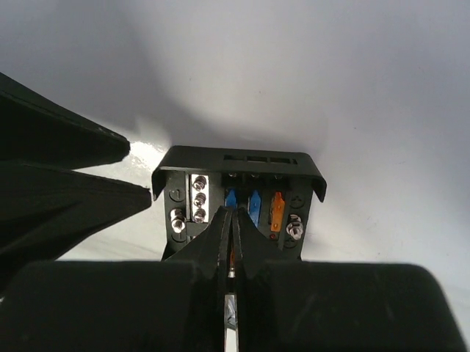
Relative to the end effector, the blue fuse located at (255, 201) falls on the right.
